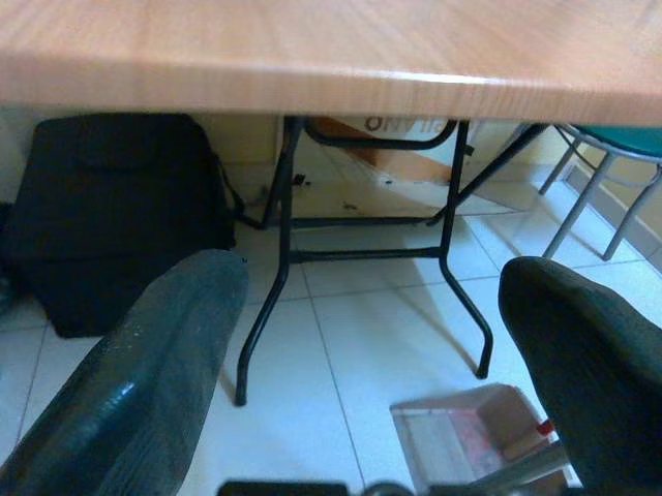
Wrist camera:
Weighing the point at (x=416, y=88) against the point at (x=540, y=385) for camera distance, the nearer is the point at (x=540, y=385).
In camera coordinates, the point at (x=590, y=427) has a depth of 7.0 centimetres.
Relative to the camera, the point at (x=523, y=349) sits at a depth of 9.2 centimetres.
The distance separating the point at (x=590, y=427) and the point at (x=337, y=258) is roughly 76.0 centimetres.
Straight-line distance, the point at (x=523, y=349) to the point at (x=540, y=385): 0.9 centimetres.
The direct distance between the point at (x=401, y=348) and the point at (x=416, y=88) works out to 77.3 centimetres.
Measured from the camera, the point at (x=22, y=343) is 80.5 centimetres away.
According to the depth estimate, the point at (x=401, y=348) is 91.8 centimetres from the camera.
